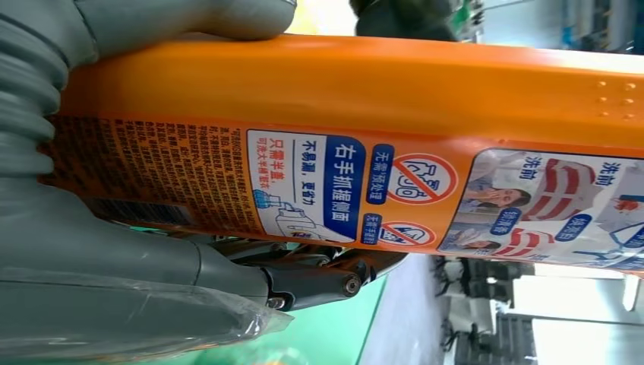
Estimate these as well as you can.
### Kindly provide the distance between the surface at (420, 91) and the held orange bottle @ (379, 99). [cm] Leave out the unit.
1.0

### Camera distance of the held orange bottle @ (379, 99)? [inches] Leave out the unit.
3.2

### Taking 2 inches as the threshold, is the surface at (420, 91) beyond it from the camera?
yes

